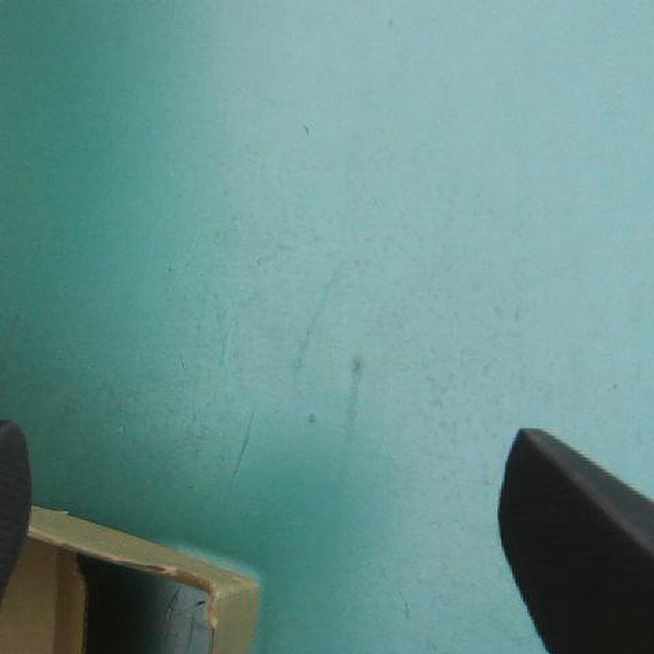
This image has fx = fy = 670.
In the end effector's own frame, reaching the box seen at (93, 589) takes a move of 3.4 inches left, 7.4 inches down and 6.5 inches forward.
